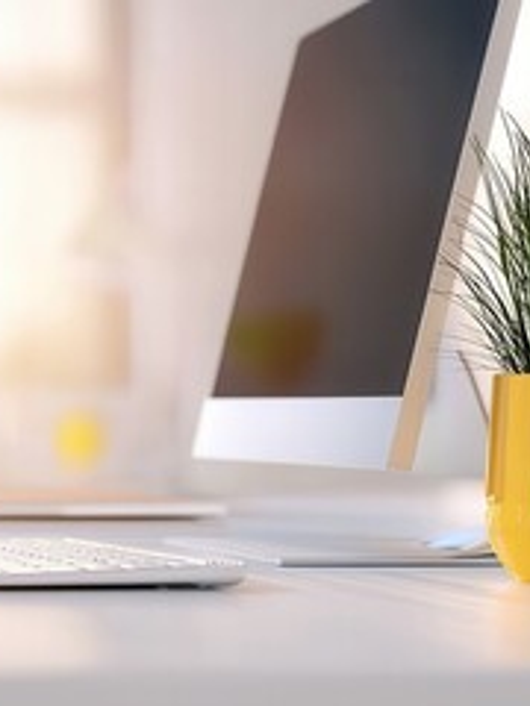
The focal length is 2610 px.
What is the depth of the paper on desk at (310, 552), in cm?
167.9
